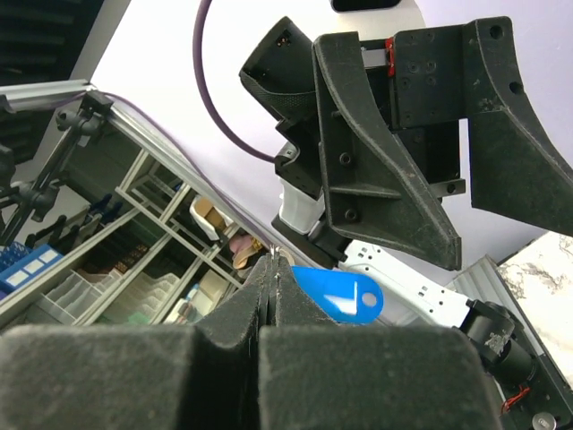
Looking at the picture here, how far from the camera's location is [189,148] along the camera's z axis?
0.78 metres

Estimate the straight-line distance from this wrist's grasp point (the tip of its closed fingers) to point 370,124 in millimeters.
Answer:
75

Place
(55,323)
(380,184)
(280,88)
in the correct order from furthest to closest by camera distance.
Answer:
(55,323) > (280,88) > (380,184)

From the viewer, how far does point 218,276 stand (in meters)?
2.89

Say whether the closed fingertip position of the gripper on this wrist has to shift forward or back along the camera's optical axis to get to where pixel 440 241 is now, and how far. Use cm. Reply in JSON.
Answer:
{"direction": "back", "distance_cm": 2.1}

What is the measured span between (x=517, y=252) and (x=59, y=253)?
2.30 metres

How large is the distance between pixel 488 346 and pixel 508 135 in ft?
1.38

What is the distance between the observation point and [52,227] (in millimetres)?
2266

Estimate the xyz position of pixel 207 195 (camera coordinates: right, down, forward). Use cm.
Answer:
(-18.5, -4.8, 79.7)

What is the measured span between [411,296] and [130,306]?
2202 millimetres

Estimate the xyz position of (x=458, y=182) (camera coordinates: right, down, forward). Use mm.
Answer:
(101, -21, 208)

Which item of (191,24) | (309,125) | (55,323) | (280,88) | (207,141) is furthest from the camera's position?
(55,323)

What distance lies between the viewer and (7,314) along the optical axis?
173.2cm

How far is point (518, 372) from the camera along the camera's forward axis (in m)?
0.51

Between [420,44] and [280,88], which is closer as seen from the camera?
[420,44]

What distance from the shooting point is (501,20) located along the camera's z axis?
180 mm

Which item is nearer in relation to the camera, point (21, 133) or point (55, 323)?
point (55, 323)

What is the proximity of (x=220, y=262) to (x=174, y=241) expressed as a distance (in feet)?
1.35

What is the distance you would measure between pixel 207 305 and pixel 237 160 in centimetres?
200.2

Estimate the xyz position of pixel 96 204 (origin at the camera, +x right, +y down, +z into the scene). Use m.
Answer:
(-1.467, -0.093, 2.657)

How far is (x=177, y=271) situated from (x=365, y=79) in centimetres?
282.5

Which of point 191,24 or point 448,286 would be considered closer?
point 191,24

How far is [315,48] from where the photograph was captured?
16.8 cm

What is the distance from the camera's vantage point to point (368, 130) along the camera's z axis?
0.512 ft

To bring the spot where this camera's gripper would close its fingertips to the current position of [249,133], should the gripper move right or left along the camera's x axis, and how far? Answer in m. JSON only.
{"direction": "left", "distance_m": 0.077}

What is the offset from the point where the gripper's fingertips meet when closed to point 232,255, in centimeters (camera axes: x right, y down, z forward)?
(-43.5, 28.3, 259.6)

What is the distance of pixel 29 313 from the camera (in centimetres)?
192.3
